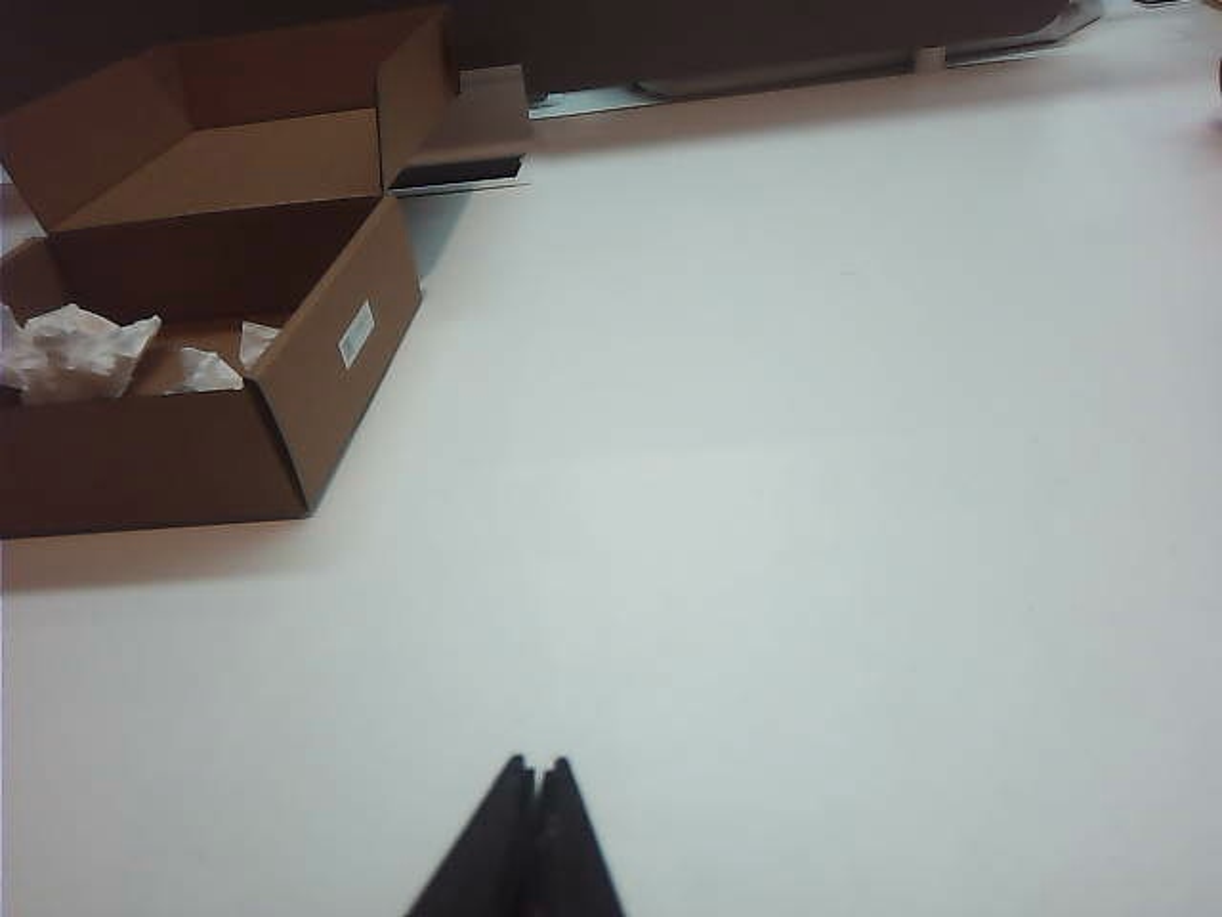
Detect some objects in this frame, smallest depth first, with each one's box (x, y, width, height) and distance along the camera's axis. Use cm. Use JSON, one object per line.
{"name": "crumpled translucent plastic bag", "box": [164, 348, 80, 47], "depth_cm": 36.2}
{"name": "crumpled translucent plastic bag", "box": [239, 321, 42, 50], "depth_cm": 38.7}
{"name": "crumpled translucent plastic bag", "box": [0, 304, 160, 101], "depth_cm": 40.0}
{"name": "brown cardboard box", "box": [0, 10, 456, 527], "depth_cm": 50.7}

